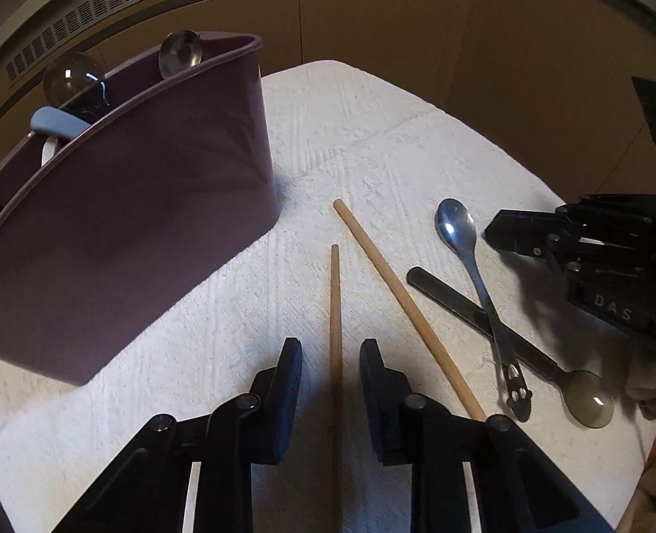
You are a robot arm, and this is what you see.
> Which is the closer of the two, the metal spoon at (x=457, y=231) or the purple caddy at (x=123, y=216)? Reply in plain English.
The purple caddy is nearer.
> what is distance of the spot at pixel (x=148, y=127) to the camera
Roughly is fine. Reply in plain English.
Close to 74 millimetres.
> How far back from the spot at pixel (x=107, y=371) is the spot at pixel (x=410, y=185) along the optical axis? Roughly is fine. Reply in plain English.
My estimate is 67 millimetres.
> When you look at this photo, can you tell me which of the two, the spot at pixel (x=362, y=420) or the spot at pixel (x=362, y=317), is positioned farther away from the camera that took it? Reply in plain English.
The spot at pixel (x=362, y=317) lies farther out.
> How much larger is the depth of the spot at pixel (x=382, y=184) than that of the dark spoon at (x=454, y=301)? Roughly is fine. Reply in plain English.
43 millimetres, approximately.
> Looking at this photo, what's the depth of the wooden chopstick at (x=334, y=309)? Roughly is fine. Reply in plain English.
Its depth is about 144 millimetres.
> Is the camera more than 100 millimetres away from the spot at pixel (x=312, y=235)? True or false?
True.
